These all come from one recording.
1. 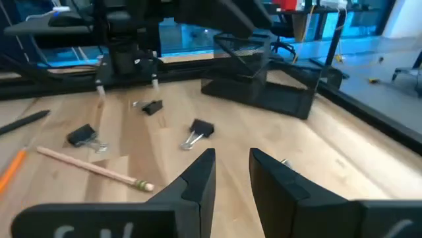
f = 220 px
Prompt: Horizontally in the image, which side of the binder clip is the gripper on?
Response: Right

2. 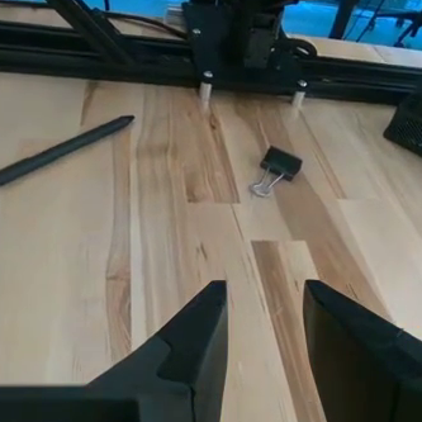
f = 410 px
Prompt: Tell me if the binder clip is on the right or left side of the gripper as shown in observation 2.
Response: Right

